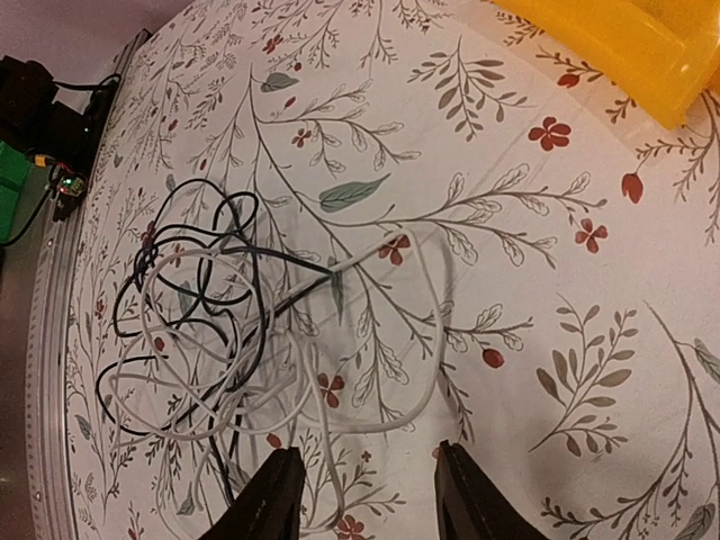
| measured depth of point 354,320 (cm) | 15 |
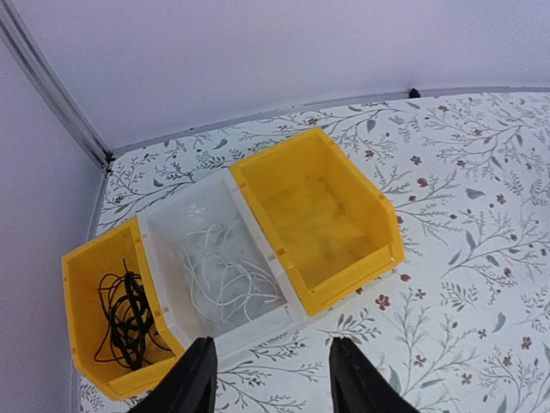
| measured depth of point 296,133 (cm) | 45 |
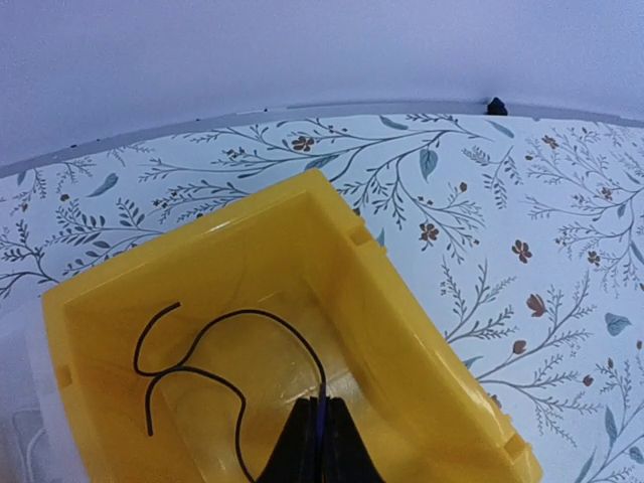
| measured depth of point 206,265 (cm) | 12 |
